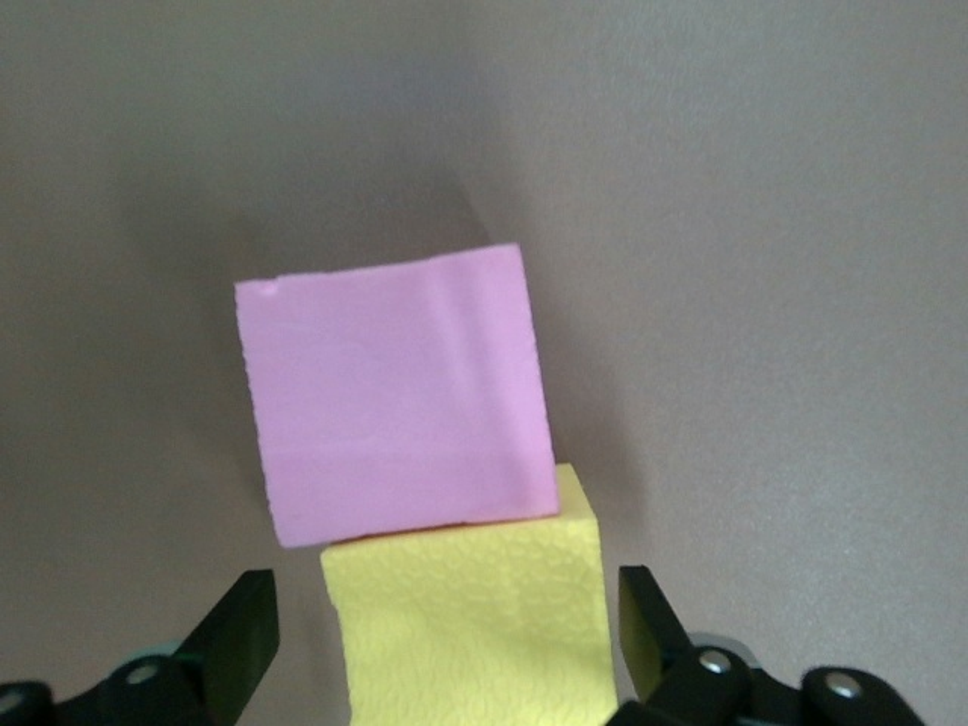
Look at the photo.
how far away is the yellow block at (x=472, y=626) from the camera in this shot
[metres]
0.125 metres
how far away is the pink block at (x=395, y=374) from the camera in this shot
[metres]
0.126 metres
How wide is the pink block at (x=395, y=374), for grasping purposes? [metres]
0.062 metres
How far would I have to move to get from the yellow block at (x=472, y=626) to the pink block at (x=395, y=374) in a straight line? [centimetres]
5.7 centimetres
